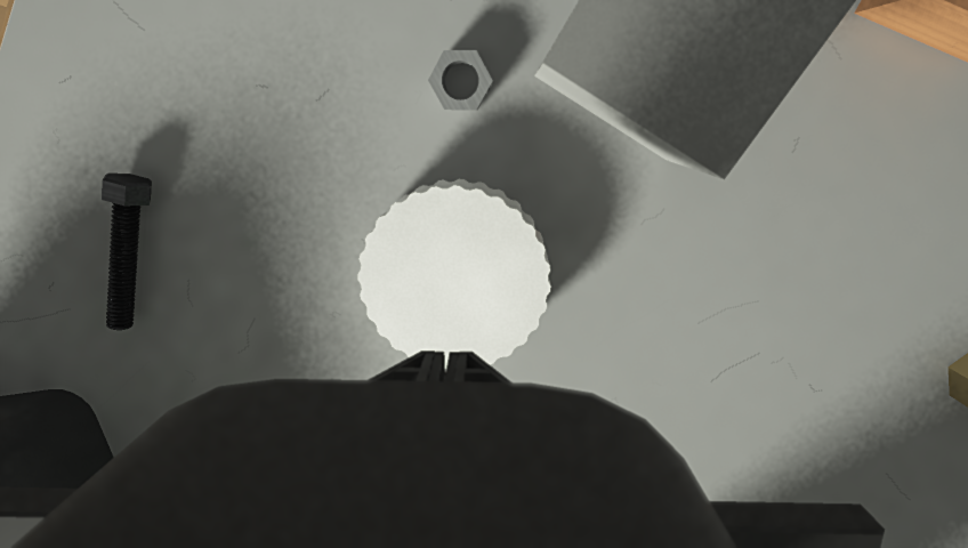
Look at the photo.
Input: Give me the in-plane correction for aiming the gripper at the nut at <443, 71>. Give it in centimetres.
Output: Left by 0.3 cm / up by 7.1 cm
Input: gripper pushed 3 cm where it points... still short of the nut at <443, 71>? Reply YES or NO.
Output: YES
Input: In the gripper's own frame, what is the left/right and up/down move toward the bolt? Give it in centimetres.
Output: Left by 10.7 cm / up by 2.0 cm
